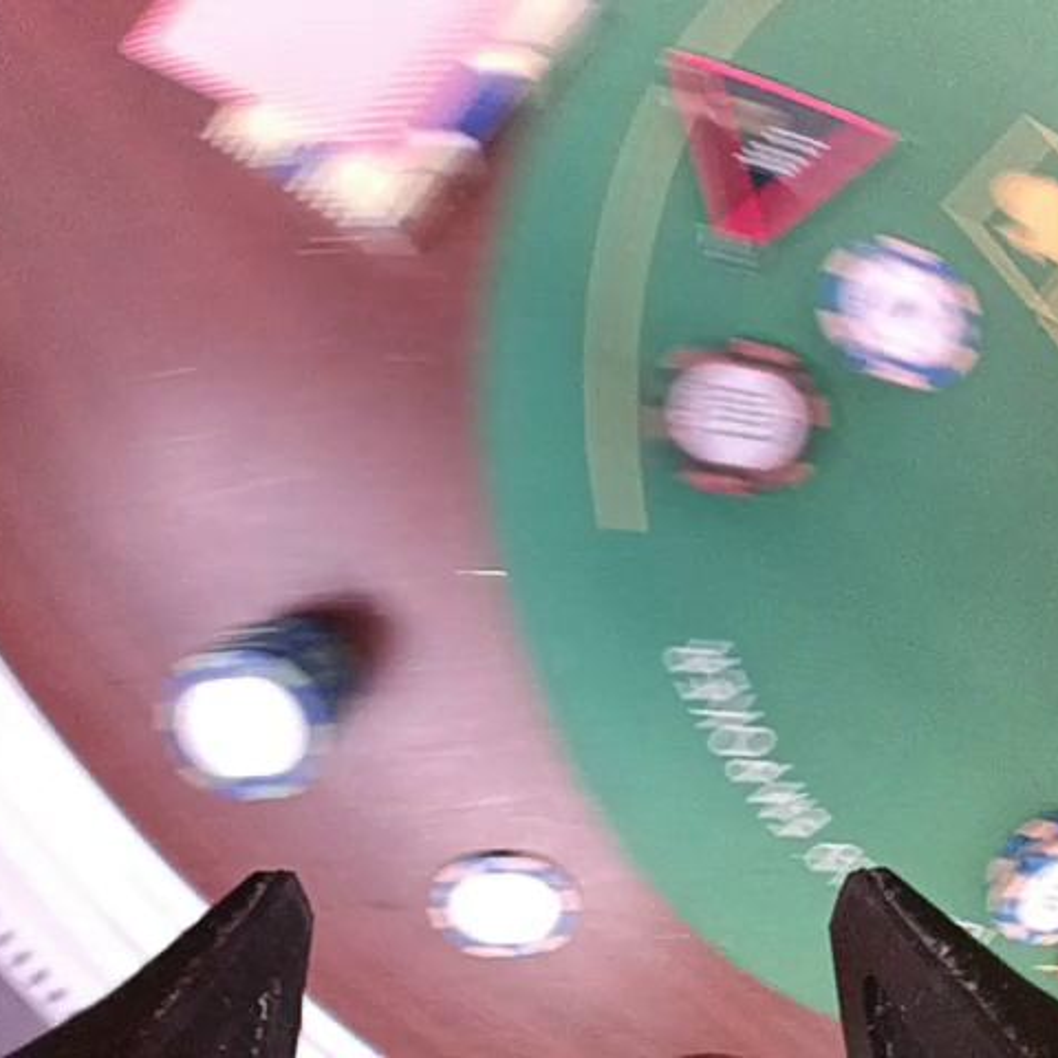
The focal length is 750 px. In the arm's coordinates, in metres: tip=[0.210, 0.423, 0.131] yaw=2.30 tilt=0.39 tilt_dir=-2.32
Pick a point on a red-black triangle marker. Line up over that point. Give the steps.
Red-black triangle marker: at (776, 148)
Spot straight below the gripper: (586, 704)
Offset right in the image ≈ 0.058 m
Offset up in the image ≈ 0.156 m
Image right, in the arm's axes = (cos(yaw), sin(yaw)) = (cos(2.30), sin(2.30)) = (-0.666, 0.746)
Image up, in the arm's axes = (-sin(yaw), cos(yaw)) = (-0.746, -0.666)
Move = offset right * image right + offset up * image up = 0.058 * (-0.666, 0.746) + 0.156 * (-0.746, -0.666) = (-0.155, -0.061) m
New position = tip + move = (0.210, 0.423) + (-0.155, -0.061) = (0.055, 0.362) m
Distance to move = sqrt((-0.155)^2 + (-0.061)^2) = 0.167 m
Lined up to begin with (within 0.02 m)? 0.167 >= 0.02, so no
